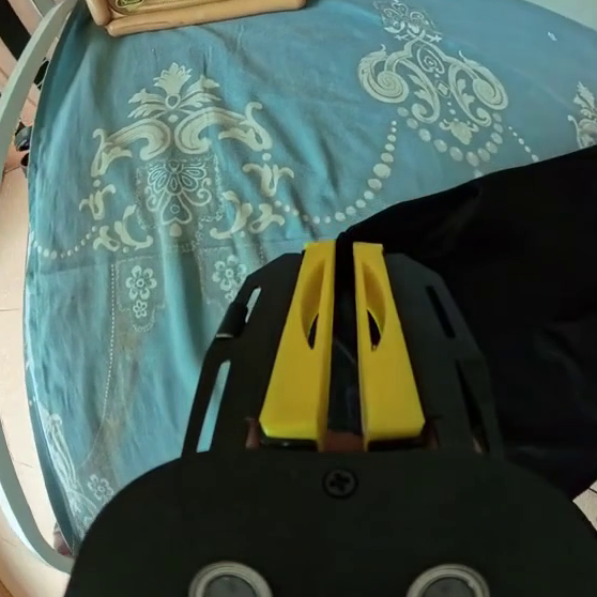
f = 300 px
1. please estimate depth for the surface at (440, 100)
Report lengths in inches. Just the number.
17.9
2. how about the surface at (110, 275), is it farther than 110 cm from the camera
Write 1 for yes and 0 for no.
0
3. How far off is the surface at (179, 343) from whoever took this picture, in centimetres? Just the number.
42.6
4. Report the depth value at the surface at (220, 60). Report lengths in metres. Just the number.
0.459
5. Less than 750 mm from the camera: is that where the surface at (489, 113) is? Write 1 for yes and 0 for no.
1
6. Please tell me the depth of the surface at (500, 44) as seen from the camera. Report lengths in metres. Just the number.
0.456
